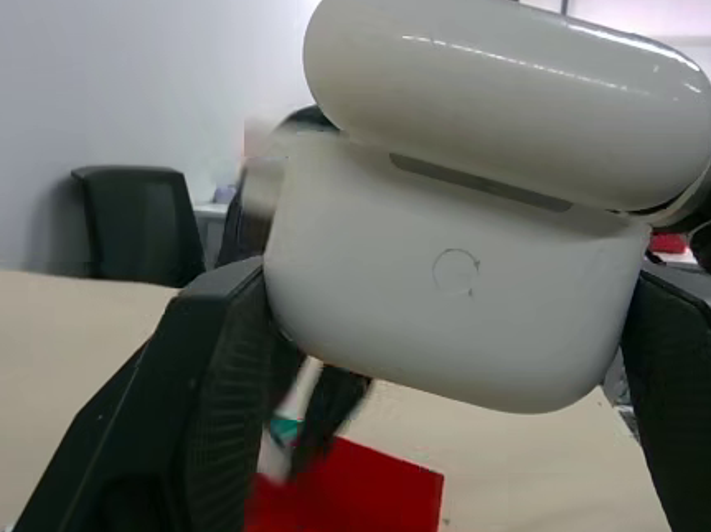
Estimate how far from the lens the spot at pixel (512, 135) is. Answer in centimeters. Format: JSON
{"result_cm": 7.5}
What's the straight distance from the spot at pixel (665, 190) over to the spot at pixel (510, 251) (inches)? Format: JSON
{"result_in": 0.8}
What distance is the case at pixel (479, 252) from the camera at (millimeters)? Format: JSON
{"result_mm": 87}
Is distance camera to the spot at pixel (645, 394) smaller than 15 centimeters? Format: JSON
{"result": true}
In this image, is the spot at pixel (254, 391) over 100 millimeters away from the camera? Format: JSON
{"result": false}
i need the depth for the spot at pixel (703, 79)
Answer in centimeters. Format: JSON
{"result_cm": 7.3}
